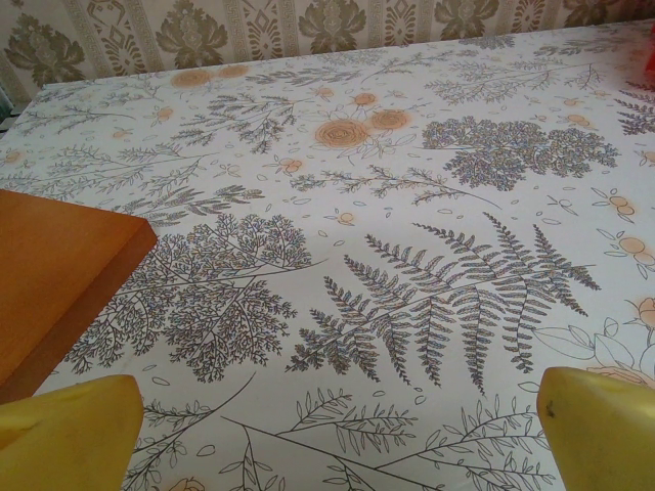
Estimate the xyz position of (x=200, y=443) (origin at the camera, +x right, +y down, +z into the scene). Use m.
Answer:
(-0.052, 0.078, 0.157)

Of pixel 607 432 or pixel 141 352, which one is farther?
pixel 141 352

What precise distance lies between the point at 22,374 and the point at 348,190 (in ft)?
0.628

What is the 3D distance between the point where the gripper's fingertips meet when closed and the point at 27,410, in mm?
62

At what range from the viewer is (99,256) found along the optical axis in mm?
206

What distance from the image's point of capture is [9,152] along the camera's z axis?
0.311 m

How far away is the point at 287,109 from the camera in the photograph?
334mm

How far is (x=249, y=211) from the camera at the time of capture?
0.818ft

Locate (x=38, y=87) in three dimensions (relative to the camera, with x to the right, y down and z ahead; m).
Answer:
(-0.301, -0.163, 0.406)

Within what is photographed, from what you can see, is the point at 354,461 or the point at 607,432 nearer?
the point at 607,432

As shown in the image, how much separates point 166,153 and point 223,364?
186mm

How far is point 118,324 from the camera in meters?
0.196

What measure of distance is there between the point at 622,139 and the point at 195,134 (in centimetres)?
31.7

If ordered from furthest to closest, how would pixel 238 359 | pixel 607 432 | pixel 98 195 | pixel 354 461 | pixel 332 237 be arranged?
pixel 98 195 > pixel 332 237 > pixel 238 359 > pixel 354 461 > pixel 607 432

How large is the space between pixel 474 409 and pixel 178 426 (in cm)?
12.1

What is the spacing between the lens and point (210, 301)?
0.203 meters

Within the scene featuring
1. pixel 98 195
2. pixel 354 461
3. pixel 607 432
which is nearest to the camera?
pixel 607 432

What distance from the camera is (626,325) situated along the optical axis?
18.2 centimetres

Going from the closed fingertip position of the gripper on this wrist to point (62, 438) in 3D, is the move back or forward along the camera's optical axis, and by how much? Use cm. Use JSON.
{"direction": "back", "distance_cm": 2.4}

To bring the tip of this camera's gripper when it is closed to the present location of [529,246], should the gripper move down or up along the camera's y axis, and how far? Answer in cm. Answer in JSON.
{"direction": "up", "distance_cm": 3.4}

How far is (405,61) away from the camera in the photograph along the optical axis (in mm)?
387

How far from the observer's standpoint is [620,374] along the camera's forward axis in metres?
0.166

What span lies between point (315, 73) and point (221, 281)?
0.828 feet

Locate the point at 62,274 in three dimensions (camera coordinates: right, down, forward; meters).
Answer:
(-0.134, 0.014, 0.198)

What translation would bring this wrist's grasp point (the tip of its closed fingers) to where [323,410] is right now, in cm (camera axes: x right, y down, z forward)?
(-0.5, 3.3, 6.9)

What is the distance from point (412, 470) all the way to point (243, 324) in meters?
0.098

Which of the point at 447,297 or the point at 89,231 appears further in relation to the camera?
the point at 89,231
